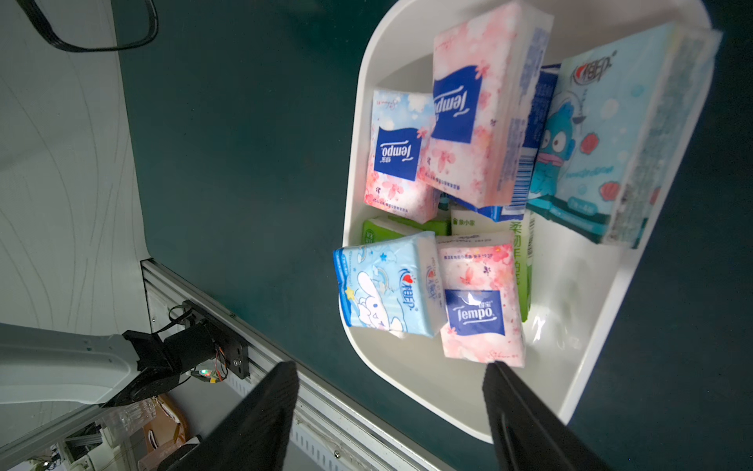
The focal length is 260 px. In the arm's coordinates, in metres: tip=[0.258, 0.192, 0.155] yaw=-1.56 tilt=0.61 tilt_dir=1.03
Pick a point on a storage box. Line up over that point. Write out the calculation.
Storage box: pixel (584, 272)
Where the gripper would land: (461, 298)
Error right in the picture ~ 0.065 m
Error up in the picture ~ 0.016 m
Picture right, in the arm's axes = (cos(yaw), sin(yaw)) = (cos(-1.56), sin(-1.56)) = (0.011, -1.000)
Picture up, in the arm's axes = (-sin(yaw), cos(yaw)) = (1.000, 0.011)
Move = error right * picture right + error up * picture up = 0.065 * (0.011, -1.000) + 0.016 * (1.000, 0.011) = (0.017, -0.065) m
Target = tip + move = (0.258, 0.192) + (0.017, -0.065) = (0.275, 0.127) m
Length of the move = sqrt(0.017**2 + (-0.065)**2) = 0.067 m
Lined up already (within 0.02 m)? 0.067 >= 0.02, so no
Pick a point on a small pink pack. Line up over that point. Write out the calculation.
Small pink pack: pixel (490, 51)
Where the gripper would land: (461, 298)
Error right in the picture ~ 0.016 m
Error up in the picture ~ 0.116 m
Picture right, in the arm's axes = (cos(yaw), sin(yaw)) = (cos(-1.56), sin(-1.56)) = (0.011, -1.000)
Picture up, in the arm's axes = (-sin(yaw), cos(yaw)) = (1.000, 0.011)
Move = error right * picture right + error up * picture up = 0.016 * (0.011, -1.000) + 0.116 * (1.000, 0.011) = (0.116, -0.015) m
Target = tip + move = (0.258, 0.192) + (0.116, -0.015) = (0.374, 0.177) m
Length of the move = sqrt(0.116**2 + (-0.015)**2) = 0.117 m
Lined up already (within 0.02 m)? 0.117 >= 0.02, so no
